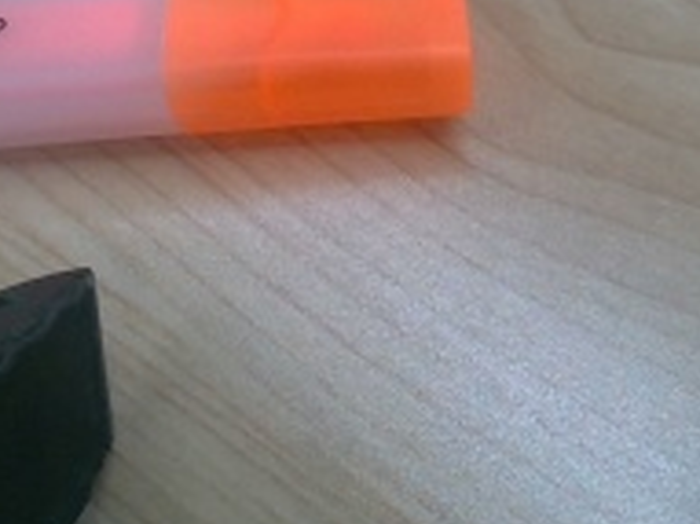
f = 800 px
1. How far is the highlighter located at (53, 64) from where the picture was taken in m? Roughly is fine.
~0.10 metres
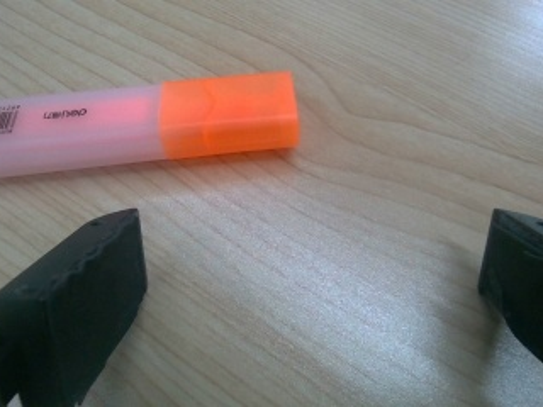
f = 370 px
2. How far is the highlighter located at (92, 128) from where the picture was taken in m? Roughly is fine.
~0.10 metres
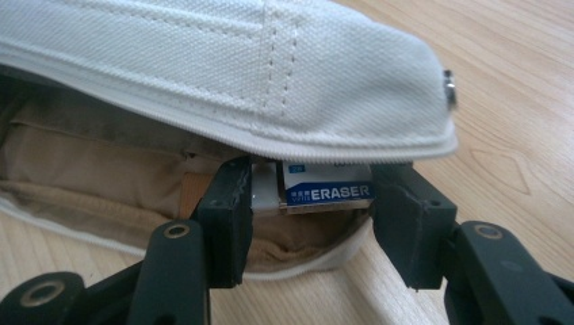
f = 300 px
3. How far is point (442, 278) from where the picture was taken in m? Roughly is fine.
~0.07 metres
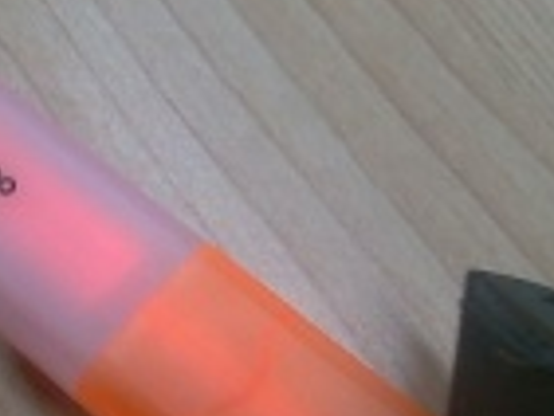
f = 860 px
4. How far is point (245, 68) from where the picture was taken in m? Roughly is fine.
~0.13 metres
